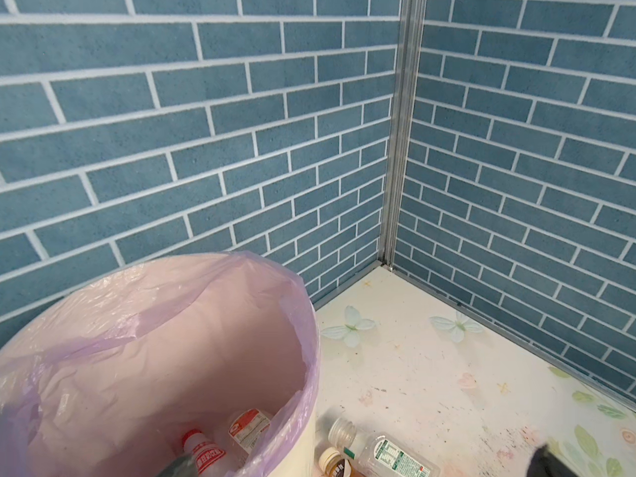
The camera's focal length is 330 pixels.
[request] Where along the depth axis is the red-capped bottle at <206, 455>, counting from the camera?
[reply] 42.4 centimetres
[request] Depth reading at the point at <531, 197>?
[reply] 59.8 centimetres
[request] What's the z-distance of the point at <461, 214> from the camera?
[reply] 72.4 centimetres
[request] Find the distance between the point at <315, 5> and the camera.
[reply] 52.8 centimetres
[request] Is the point at <554, 253> farther from the camera than the point at <256, 463>, or is it the other way around?
[reply] the point at <554, 253>
[request] Compute the norm of the vector from the red-capped bottle at <206, 455> to the point at <256, 463>.
[reply] 26.4 centimetres
[request] distance camera the point at <0, 441>
[reply] 24.7 centimetres
[request] I'd like the distance from the camera to the point at <291, 214>.
[reply] 64.4 centimetres
